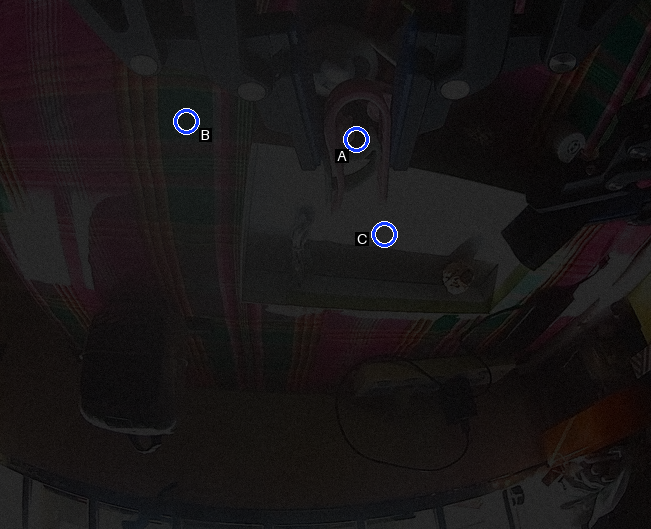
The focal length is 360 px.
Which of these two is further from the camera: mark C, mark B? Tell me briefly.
Mark C is the farther one.
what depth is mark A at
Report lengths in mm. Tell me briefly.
112mm or so.
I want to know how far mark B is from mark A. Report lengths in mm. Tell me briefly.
The distance is about 140mm.
